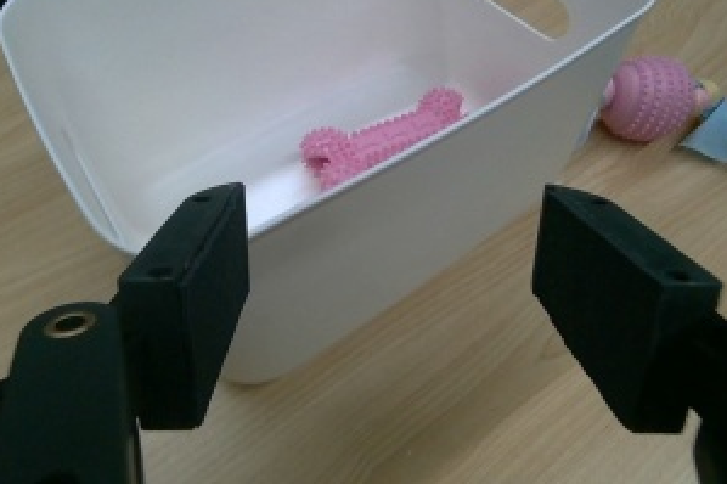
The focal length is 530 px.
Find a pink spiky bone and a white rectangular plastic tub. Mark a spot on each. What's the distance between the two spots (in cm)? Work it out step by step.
Pink spiky bone: at (341, 154), depth ≈ 32.5 cm
White rectangular plastic tub: at (268, 25), depth ≈ 33.3 cm
Difference across the image ≈ 9.4 cm
Depth difference = 33.3 − 32.5 = 0.8 cm
Total distance = √(difference across the image² + depth difference²) = √(9.4² + 0.8²) = 9.4 cm
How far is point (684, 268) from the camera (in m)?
0.07
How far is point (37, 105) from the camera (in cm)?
20.0
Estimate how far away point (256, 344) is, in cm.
22.3
